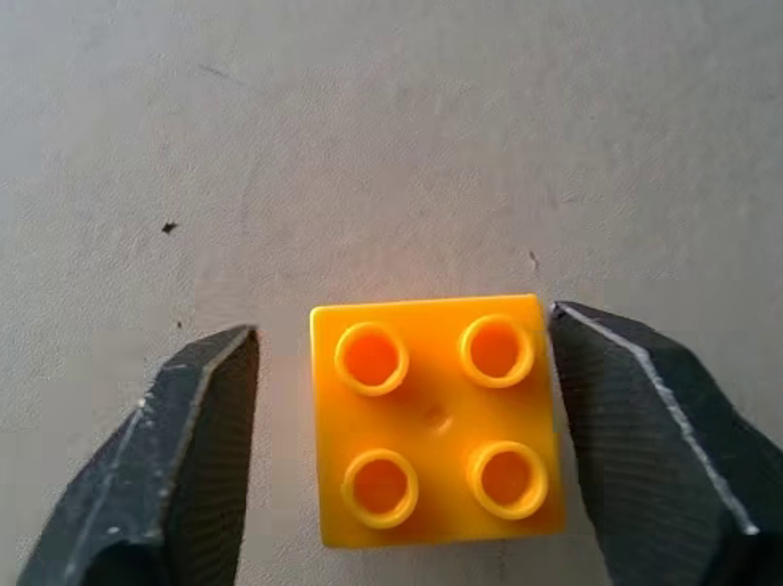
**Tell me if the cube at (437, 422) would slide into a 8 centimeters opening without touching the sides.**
yes

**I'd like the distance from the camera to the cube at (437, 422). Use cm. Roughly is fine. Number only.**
9

